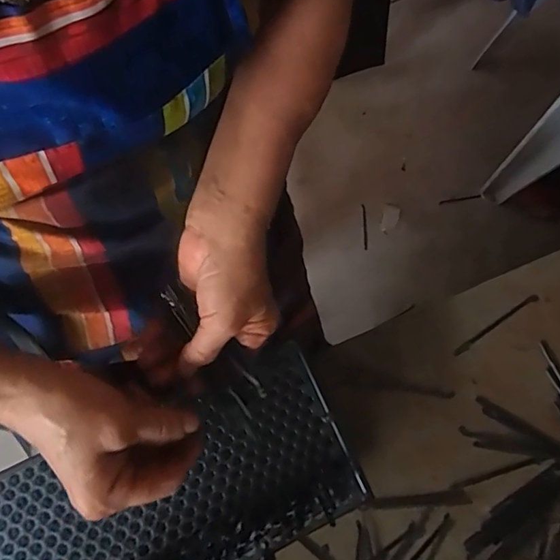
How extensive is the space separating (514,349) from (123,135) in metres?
0.434

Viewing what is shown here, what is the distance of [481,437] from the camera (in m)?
0.466

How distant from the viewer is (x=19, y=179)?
23.1 centimetres

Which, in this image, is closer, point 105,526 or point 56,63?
point 56,63

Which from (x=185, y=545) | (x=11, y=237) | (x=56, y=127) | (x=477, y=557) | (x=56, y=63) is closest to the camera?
(x=56, y=63)

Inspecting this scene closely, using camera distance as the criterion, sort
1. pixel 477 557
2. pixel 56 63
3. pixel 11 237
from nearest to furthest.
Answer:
pixel 56 63 → pixel 11 237 → pixel 477 557

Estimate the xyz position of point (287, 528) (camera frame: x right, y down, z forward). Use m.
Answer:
(0.007, 0.191, 0.369)

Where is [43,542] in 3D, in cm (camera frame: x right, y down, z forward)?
(-17.7, 19.6, 36.3)

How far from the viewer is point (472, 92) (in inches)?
50.45

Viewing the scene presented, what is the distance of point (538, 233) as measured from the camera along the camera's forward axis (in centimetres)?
98.3

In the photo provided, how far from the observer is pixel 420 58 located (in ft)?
4.601

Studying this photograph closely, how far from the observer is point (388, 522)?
1.475 ft

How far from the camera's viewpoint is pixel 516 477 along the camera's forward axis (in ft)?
1.497

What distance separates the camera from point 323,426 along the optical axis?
38.3 cm

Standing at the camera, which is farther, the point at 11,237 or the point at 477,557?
the point at 477,557

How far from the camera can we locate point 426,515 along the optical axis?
1.481ft

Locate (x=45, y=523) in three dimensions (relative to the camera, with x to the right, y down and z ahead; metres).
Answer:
(-0.178, 0.184, 0.366)

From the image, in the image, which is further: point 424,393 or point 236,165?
point 424,393

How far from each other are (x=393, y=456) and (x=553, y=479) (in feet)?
0.524

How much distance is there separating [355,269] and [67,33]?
0.857m

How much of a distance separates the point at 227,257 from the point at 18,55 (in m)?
0.160

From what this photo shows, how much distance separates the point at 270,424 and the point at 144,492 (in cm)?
11.8

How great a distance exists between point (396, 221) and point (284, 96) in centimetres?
76.1
